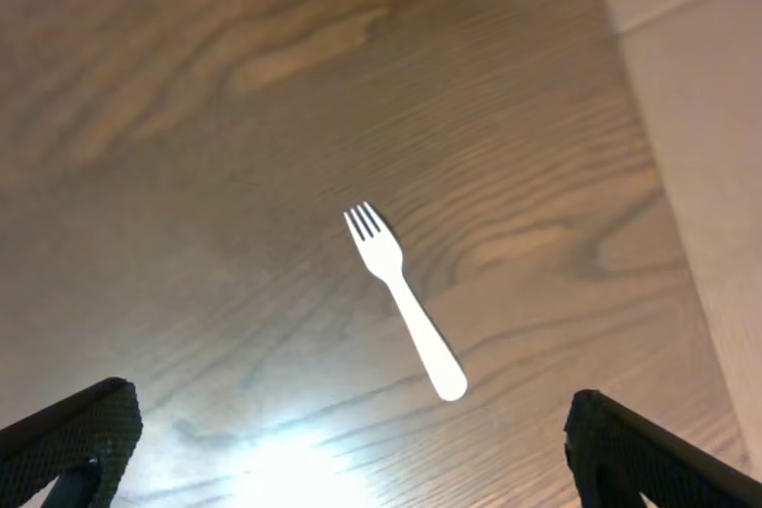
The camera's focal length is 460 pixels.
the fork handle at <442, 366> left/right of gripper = right
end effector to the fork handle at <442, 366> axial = 19.9 centimeters
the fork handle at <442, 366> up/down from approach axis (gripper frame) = down by 14.4 centimeters
